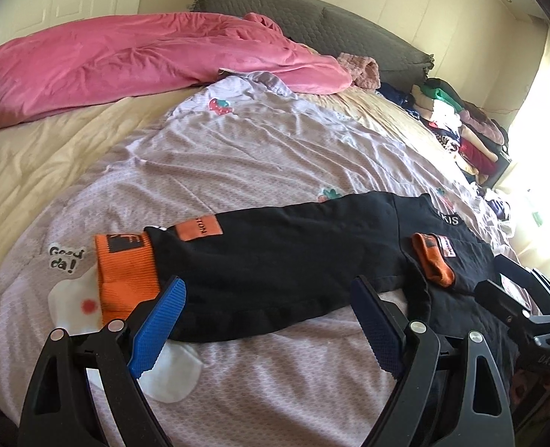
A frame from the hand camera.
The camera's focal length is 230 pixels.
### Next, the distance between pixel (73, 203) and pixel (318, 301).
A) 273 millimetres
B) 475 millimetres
A

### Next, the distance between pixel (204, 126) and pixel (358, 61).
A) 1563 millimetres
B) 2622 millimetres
A

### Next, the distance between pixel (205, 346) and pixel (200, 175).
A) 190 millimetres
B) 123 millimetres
A

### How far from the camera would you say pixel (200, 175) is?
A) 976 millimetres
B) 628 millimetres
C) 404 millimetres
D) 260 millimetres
D

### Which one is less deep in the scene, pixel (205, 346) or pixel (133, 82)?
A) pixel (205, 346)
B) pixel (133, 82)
A

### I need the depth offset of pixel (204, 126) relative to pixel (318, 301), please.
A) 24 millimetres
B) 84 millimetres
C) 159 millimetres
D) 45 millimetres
C

